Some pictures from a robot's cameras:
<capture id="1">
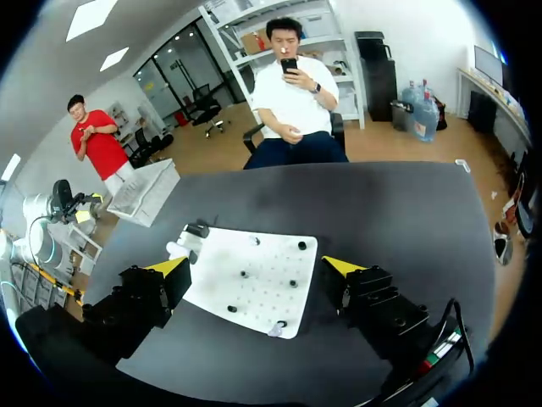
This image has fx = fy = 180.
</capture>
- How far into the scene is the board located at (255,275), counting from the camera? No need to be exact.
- 26 cm
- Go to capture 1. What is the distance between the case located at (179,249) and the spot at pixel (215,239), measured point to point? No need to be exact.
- 8 cm
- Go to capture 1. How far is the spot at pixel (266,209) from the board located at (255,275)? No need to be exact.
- 14 cm
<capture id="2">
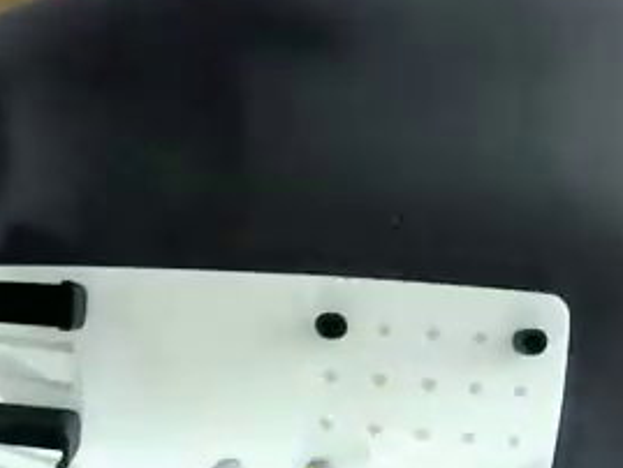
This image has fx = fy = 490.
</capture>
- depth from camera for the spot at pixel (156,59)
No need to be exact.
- 24 cm
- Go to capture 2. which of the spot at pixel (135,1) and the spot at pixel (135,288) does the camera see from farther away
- the spot at pixel (135,1)
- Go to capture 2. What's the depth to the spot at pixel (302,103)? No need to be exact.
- 22 cm
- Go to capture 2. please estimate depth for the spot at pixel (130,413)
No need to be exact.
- 20 cm
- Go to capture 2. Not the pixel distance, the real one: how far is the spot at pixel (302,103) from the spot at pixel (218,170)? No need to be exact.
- 5 cm
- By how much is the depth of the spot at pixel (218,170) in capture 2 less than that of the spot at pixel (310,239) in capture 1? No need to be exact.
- 5 cm
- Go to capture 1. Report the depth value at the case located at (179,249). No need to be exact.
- 30 cm
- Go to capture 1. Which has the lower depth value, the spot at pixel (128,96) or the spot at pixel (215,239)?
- the spot at pixel (215,239)
